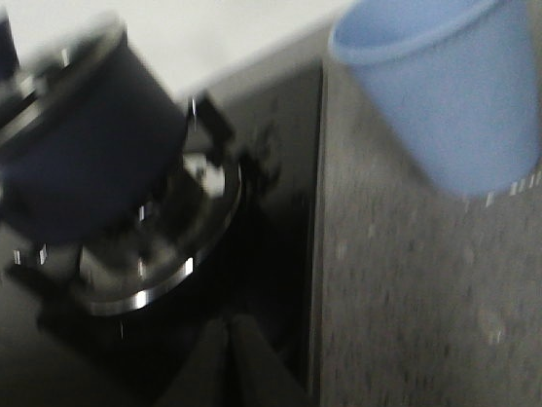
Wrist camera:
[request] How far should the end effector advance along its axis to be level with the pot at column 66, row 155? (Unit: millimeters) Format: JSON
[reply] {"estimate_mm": 172}
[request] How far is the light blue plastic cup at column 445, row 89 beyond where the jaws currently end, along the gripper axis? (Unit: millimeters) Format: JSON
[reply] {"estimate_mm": 108}
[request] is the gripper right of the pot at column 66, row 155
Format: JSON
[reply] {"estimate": true}
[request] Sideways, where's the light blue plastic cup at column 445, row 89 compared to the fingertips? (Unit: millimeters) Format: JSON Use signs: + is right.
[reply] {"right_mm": 89}
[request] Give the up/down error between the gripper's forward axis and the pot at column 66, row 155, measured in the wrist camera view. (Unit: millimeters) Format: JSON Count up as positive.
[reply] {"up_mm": 11}
